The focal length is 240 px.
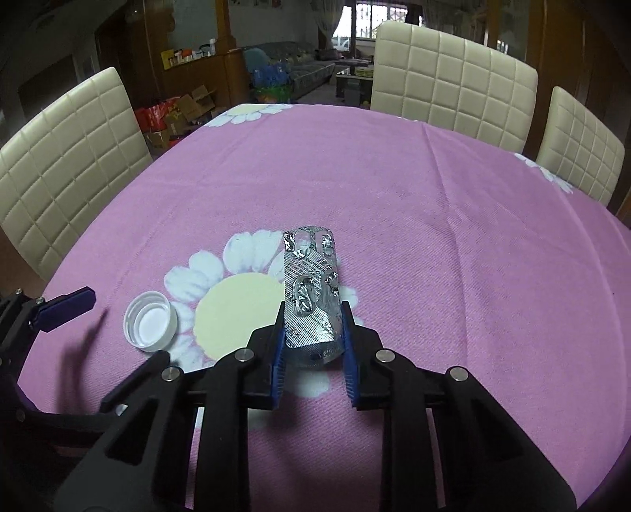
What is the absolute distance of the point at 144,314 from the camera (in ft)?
0.443

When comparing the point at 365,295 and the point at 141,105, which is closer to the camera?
the point at 365,295

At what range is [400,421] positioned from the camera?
0.049 m

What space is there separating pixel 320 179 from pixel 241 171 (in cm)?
8.6

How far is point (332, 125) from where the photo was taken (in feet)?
1.033

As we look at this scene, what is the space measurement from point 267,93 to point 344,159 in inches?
91.71

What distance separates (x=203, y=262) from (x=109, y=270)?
0.103 metres

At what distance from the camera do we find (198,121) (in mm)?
1755

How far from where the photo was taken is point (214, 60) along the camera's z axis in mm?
1444

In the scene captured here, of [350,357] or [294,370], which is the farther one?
[294,370]

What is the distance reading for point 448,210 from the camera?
19.6cm

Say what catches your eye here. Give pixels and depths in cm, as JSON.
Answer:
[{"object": "cap", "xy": [150, 321], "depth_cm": 13.2}]

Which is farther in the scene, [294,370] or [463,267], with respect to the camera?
[463,267]

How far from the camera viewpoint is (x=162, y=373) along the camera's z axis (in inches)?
2.46

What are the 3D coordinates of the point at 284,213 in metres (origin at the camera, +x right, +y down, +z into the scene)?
(-0.024, -0.032, 0.194)

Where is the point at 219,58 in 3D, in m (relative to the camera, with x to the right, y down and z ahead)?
(-0.792, -1.623, 1.422)

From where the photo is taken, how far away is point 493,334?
12.1 centimetres

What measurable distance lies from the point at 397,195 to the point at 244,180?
0.148 meters
